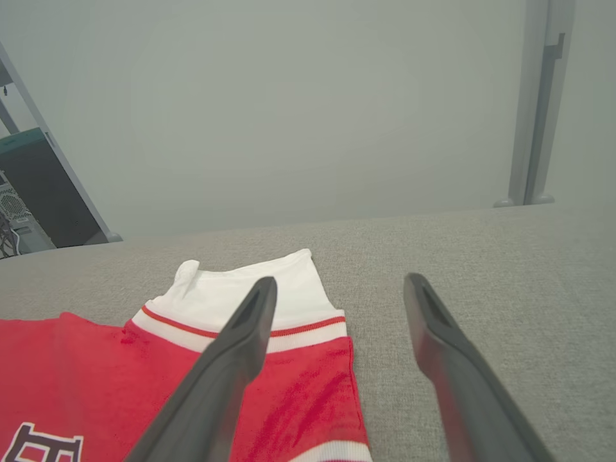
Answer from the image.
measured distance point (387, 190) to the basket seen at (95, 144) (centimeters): no basket in this image
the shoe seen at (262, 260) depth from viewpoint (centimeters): not in this picture
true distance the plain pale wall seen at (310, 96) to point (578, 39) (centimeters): 41.6
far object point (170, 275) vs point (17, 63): point (17, 63)
